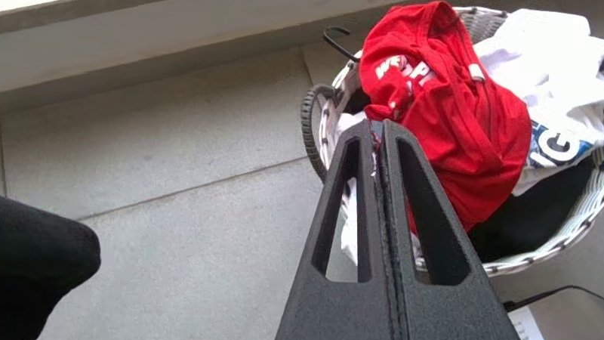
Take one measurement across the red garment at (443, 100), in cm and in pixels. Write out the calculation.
True size ≈ 25.7 cm
Edges: (377, 24), (515, 184)
Size in pixels = √((515 - 377)² + (184 - 24)²) = 211 px
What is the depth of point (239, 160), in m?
0.915
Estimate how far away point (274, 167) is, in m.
0.915
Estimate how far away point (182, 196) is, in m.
0.886
